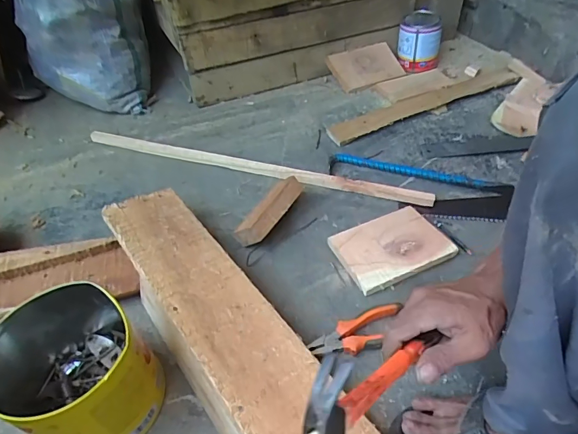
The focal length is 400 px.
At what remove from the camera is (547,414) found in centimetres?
35.7

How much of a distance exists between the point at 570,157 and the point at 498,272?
0.705 feet

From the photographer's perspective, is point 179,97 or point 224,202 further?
point 179,97

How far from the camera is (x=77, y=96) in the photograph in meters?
0.933

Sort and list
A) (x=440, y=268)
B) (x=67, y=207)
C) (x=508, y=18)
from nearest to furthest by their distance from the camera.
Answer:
(x=440, y=268)
(x=67, y=207)
(x=508, y=18)

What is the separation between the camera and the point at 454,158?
0.855 m

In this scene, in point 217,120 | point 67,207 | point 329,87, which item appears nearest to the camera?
point 67,207

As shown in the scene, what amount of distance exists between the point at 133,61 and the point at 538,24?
3.446 ft

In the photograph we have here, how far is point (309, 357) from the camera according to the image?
486 millimetres

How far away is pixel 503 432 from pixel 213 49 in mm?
850

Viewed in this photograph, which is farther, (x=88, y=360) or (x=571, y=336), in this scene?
(x=88, y=360)

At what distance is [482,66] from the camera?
3.566 feet

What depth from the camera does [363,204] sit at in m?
0.758

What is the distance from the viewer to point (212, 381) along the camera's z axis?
455 mm

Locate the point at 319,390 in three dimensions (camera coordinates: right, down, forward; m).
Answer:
(0.022, 0.128, 0.295)

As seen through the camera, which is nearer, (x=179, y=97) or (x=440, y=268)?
(x=440, y=268)

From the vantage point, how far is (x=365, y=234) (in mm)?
681

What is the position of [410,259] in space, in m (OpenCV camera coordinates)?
(0.195, 0.068, 0.644)

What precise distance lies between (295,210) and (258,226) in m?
0.111

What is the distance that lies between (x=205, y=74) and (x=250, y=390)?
70.9 cm

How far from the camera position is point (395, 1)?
3.484 ft

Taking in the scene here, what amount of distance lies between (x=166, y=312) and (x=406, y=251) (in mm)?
382

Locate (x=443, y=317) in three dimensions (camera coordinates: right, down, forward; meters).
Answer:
(0.144, 0.093, 0.374)
